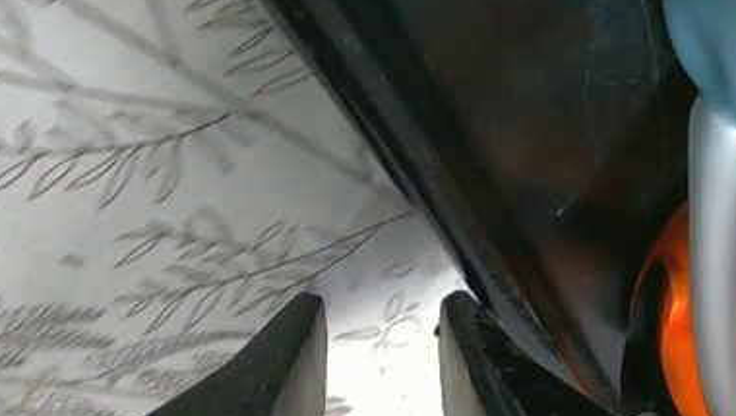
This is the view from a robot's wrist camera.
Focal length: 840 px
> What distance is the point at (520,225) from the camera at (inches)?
5.7
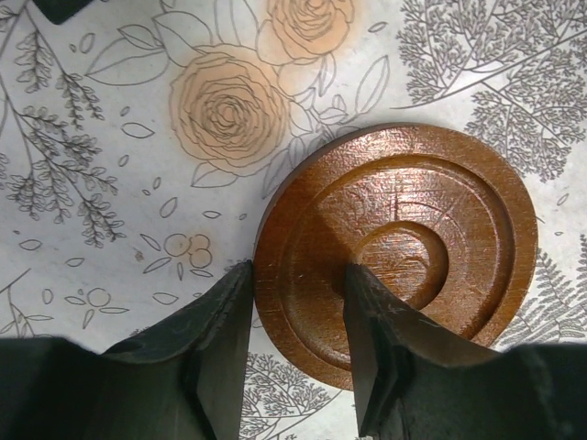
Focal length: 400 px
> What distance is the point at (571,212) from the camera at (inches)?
6.1
